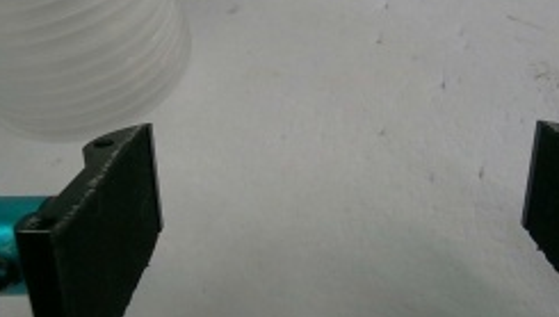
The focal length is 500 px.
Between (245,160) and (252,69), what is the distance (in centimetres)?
3.7

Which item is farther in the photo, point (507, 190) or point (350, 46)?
point (350, 46)

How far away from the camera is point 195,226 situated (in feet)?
0.43

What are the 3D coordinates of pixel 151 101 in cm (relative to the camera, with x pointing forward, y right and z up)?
(15.3, -3.9, 1.8)

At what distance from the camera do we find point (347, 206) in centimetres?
13.2

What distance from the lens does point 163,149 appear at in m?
0.15

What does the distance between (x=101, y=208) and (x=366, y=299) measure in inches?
2.67

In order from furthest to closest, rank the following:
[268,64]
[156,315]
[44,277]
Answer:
[268,64]
[156,315]
[44,277]

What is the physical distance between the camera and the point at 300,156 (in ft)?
0.47

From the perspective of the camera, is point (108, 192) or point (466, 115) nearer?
point (108, 192)

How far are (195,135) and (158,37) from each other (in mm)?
31

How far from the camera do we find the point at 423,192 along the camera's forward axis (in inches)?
5.26

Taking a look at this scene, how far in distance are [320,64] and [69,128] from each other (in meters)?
0.08

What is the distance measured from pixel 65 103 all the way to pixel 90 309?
8.3 centimetres

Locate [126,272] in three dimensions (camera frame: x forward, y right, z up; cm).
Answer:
(8.4, -2.5, -1.9)

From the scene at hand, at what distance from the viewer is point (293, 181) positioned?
0.452 ft

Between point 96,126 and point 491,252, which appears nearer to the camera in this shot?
point 491,252

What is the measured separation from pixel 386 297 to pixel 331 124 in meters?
0.05

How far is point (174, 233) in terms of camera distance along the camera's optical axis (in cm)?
13.0

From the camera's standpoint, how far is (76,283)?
0.07 metres

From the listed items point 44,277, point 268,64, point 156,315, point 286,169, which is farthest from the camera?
point 268,64

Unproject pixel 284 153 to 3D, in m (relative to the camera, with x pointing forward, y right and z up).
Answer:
(0.143, 0.001, 0.001)

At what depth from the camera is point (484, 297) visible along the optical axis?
11.7 cm
